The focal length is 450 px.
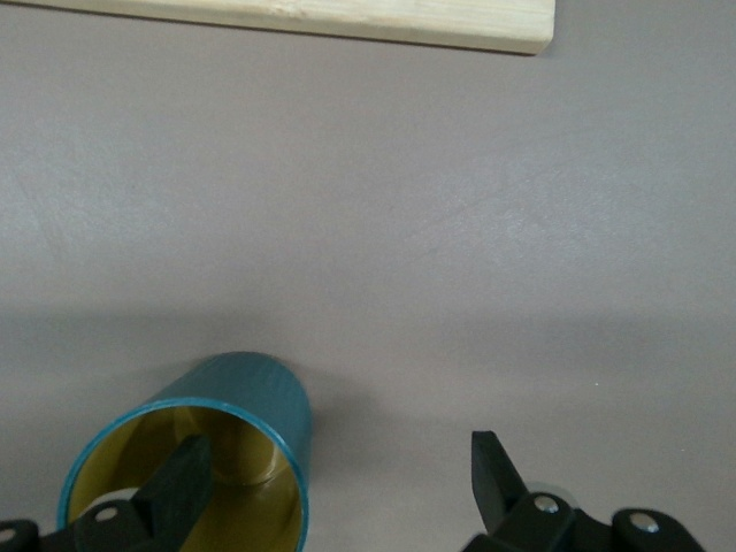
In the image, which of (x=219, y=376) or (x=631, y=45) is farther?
(x=631, y=45)

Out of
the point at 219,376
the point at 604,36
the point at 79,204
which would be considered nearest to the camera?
the point at 219,376

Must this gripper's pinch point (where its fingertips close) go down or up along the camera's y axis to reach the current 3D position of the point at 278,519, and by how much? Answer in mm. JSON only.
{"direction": "down", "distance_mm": 48}

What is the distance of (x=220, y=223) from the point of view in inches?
9.31

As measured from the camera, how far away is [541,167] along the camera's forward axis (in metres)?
0.250

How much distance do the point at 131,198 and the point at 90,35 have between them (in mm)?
86

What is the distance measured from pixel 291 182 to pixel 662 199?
0.214 meters

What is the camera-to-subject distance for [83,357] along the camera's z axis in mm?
232

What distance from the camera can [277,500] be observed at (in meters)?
0.214

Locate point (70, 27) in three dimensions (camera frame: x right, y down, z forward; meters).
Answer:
(-0.155, -0.129, 0.228)

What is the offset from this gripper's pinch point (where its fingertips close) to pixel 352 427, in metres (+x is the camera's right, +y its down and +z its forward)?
(0.001, 0.023, 0.081)

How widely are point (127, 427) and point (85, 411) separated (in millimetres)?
92

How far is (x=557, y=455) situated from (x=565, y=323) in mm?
77

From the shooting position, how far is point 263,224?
0.782 ft

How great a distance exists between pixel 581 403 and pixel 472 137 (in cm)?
16.4

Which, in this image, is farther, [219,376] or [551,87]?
[551,87]

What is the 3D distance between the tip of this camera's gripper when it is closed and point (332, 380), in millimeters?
81

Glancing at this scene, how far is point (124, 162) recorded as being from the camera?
0.232 m

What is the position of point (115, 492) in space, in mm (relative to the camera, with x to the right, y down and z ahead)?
(-98, 82, 169)

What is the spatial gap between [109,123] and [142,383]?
0.138 metres

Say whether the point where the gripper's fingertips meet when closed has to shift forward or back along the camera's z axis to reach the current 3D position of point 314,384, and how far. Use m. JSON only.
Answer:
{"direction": "forward", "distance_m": 0.079}

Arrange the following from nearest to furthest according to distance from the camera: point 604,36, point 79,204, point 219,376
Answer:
point 219,376 < point 79,204 < point 604,36

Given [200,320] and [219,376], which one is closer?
[219,376]

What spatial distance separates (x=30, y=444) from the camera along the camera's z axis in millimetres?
231

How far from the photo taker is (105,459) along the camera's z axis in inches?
6.39

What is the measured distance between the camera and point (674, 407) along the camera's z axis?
0.855ft

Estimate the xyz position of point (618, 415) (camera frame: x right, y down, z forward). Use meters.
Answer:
(0.144, 0.081, 0.258)
